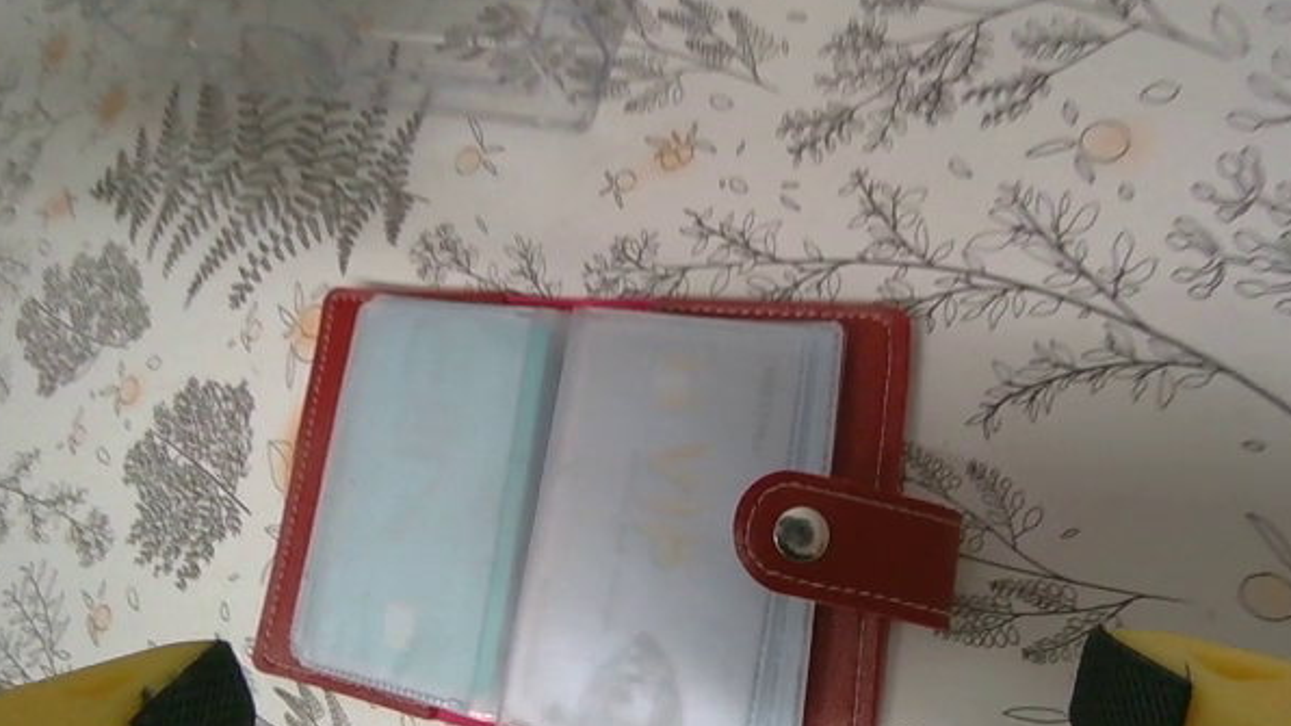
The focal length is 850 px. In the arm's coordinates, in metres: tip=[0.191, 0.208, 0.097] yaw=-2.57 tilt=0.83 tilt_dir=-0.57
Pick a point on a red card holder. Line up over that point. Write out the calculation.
Red card holder: pixel (837, 538)
Where the gripper would land: (834, 645)
Gap right in the image: about 0.007 m
Gap up in the image: about 0.020 m
Image right, in the arm's axes = (cos(yaw), sin(yaw)) = (cos(-2.57), sin(-2.57)) = (-0.841, -0.541)
Image up, in the arm's axes = (-sin(yaw), cos(yaw)) = (0.541, -0.841)
Move = gap right * image right + gap up * image up = 0.007 * (-0.841, -0.541) + 0.020 * (0.541, -0.841) = (0.005, -0.021) m
Goal = tip + move = (0.191, 0.208) + (0.005, -0.021) = (0.196, 0.187) m
Length of the move = sqrt(0.005^2 + (-0.021)^2) = 0.022 m
Lined up already (within 0.02 m)? 0.022 >= 0.02, so no
